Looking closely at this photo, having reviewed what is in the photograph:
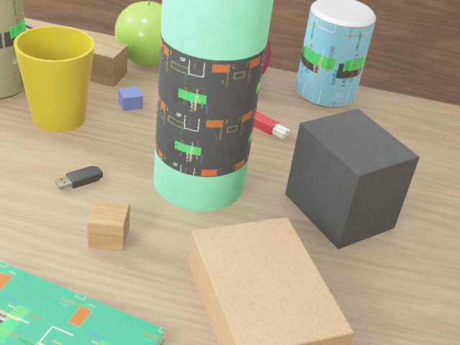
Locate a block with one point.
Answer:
[130, 98]

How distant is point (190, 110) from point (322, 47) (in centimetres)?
25.1

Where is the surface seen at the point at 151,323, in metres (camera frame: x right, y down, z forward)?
(-0.057, 0.110, 0.474)

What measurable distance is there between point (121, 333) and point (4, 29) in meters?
0.358

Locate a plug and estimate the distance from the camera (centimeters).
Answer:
[80, 177], 60.3 centimeters

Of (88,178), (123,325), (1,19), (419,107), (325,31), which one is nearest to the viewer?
(123,325)

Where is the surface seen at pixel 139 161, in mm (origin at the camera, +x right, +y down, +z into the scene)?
(-90, -11, 648)

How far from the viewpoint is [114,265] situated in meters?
0.533

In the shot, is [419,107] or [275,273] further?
[419,107]

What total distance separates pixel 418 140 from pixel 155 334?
40.8cm

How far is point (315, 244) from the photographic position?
0.579 meters

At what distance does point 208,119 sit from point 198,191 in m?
0.077

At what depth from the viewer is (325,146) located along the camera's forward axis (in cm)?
55.6

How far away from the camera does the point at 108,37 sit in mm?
853

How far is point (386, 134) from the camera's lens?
0.579 m

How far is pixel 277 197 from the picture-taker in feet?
2.055

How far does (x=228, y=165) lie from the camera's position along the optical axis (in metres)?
0.574

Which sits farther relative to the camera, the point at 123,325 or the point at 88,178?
the point at 88,178

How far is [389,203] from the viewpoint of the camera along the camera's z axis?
0.577 m
